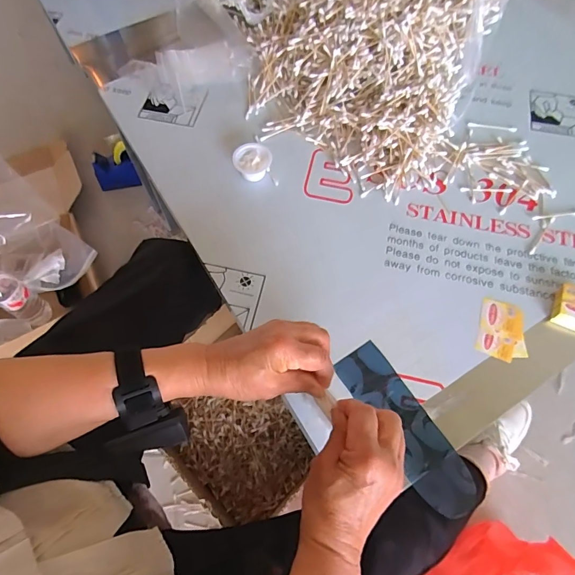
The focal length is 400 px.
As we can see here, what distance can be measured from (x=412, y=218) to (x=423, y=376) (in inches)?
8.62

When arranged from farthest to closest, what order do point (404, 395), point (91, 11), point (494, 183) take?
1. point (91, 11)
2. point (494, 183)
3. point (404, 395)

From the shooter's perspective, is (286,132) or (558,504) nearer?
(286,132)

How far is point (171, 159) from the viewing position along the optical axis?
1.952ft

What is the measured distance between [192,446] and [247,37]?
75.7cm

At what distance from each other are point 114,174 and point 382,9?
0.792 meters

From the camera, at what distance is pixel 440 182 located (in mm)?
578

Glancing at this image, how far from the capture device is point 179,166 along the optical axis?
1.926 ft

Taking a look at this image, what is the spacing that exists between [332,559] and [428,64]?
602 mm

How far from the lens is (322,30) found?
22.10 inches

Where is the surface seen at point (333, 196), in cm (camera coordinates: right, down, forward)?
(6.5, -13.0, 56.9)

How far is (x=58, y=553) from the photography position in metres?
0.251

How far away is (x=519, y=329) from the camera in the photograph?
487mm

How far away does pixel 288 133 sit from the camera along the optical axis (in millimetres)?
606

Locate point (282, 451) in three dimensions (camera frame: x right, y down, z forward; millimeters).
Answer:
(-9, 330, 798)

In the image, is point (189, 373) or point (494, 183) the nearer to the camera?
point (189, 373)

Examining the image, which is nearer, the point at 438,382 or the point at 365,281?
the point at 438,382

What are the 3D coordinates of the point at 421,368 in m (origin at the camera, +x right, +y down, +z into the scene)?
(0.156, 0.095, 0.468)

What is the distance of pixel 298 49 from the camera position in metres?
0.586

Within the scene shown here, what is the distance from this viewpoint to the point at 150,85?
25.35 inches

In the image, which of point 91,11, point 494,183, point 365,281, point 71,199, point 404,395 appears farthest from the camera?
point 71,199

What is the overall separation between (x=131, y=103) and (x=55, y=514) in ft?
1.921

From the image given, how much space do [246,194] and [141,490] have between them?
0.399 meters
